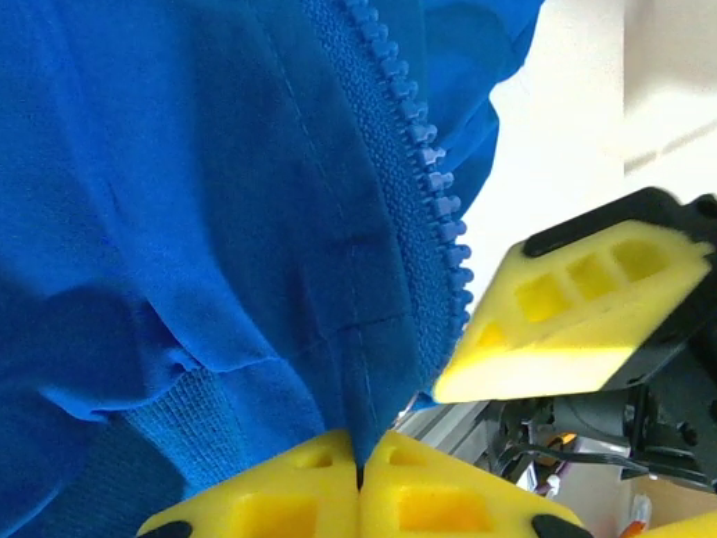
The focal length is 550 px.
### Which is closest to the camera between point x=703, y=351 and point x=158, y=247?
point x=158, y=247

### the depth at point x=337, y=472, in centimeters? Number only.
7.7

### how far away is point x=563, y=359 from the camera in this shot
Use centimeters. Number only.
13.4

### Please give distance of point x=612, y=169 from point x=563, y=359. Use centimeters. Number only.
48.7

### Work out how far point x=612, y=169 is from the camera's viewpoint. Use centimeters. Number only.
55.6

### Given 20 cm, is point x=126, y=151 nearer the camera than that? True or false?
True.

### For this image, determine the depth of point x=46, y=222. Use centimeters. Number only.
10.4

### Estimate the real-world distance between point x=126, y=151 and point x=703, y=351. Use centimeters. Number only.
15.1

